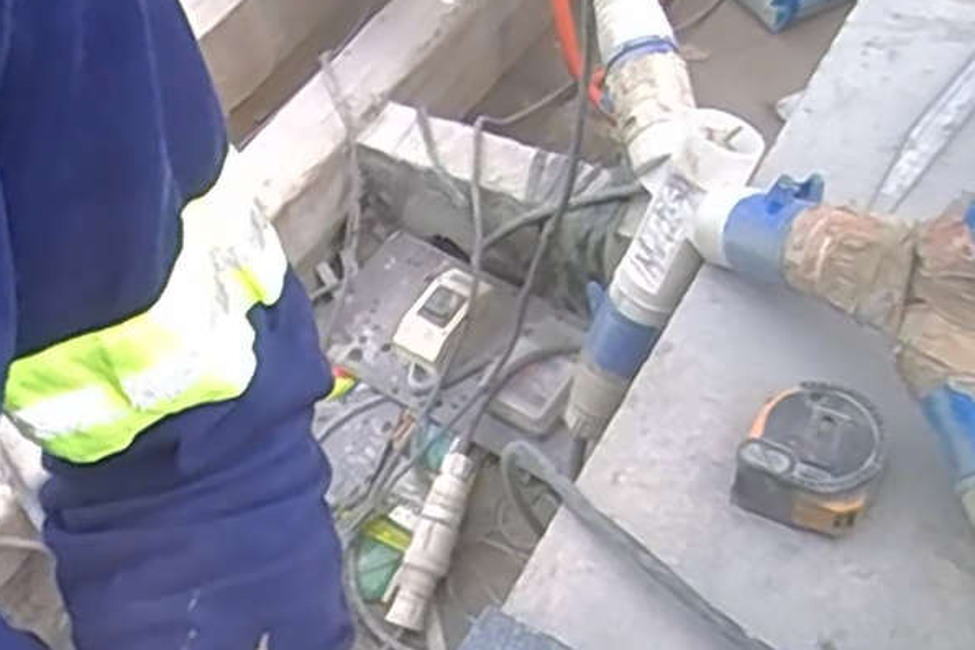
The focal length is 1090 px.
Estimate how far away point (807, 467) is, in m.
0.536
